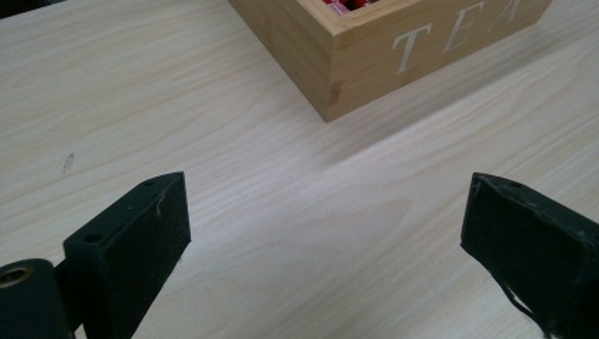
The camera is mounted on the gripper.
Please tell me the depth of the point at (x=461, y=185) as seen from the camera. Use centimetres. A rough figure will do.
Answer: 20
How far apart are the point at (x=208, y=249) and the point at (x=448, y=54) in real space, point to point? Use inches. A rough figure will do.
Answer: 9
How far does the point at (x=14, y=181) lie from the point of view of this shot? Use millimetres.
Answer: 210
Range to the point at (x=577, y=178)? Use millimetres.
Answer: 198
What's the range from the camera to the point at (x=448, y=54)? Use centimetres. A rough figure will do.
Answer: 24
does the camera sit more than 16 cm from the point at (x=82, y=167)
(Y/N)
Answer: Y
